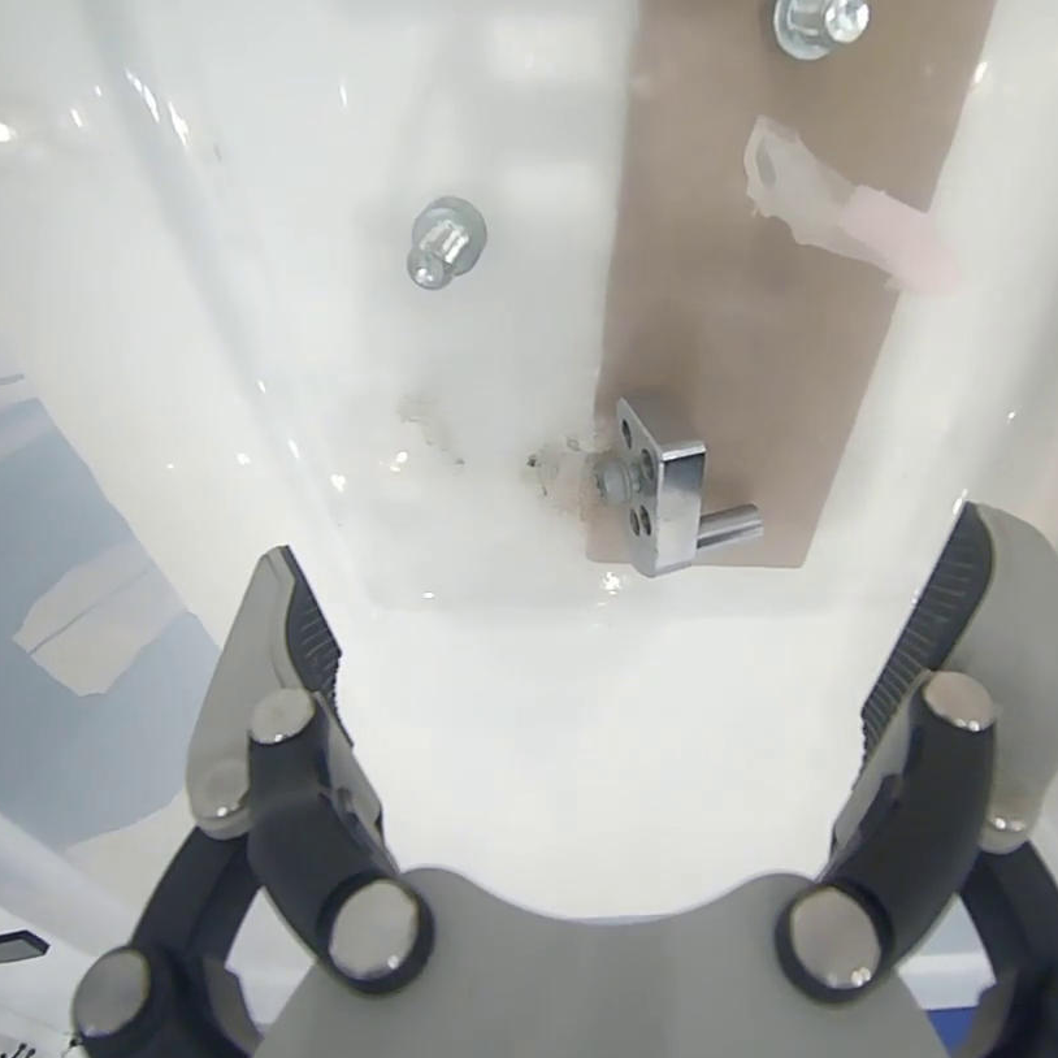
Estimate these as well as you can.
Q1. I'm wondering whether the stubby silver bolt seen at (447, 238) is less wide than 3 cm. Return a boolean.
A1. True

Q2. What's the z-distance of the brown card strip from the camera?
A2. 13.9 cm

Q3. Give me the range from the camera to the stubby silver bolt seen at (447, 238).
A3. 11.4 cm

